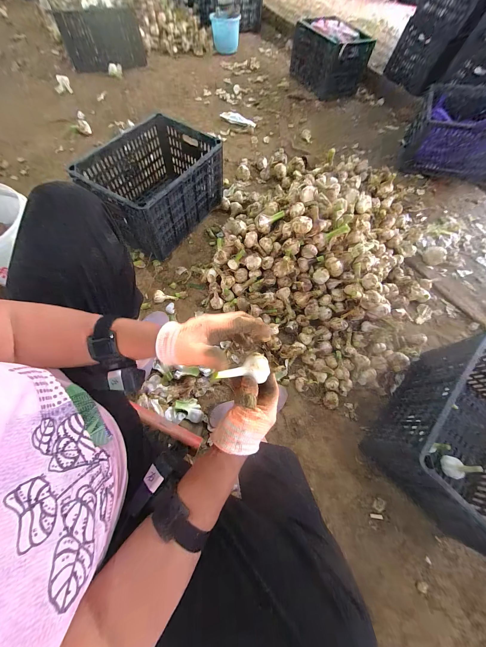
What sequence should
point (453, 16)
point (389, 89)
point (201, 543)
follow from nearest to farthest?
point (201, 543) < point (453, 16) < point (389, 89)

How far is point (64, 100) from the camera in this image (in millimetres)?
1252

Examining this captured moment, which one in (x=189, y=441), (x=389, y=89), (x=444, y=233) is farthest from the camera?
(x=389, y=89)

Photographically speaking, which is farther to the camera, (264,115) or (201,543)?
(264,115)

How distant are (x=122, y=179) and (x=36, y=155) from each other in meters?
0.593

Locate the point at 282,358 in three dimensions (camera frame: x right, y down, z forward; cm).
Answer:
(13.1, 11.5, 71.3)

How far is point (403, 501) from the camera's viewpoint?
595 mm

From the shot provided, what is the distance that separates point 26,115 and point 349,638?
7.230ft

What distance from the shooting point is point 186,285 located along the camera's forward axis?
80.0cm

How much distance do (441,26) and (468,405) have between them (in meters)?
1.987

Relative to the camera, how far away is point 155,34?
62.49 inches

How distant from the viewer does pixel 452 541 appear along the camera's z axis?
1.858 feet

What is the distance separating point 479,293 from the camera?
2.963 ft

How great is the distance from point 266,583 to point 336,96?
7.301 ft

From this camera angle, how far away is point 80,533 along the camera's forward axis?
18.6 cm

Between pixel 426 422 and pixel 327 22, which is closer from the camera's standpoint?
pixel 426 422

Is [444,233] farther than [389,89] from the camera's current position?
No

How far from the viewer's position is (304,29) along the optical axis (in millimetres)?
1449

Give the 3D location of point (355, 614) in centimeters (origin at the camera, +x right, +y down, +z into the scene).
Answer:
(11.2, 29.0, 21.4)

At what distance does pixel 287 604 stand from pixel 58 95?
2.247m

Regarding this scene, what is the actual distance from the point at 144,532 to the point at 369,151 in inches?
70.54

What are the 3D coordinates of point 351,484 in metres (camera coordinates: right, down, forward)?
(0.309, 0.457, 0.611)

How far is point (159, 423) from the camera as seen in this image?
0.481 metres
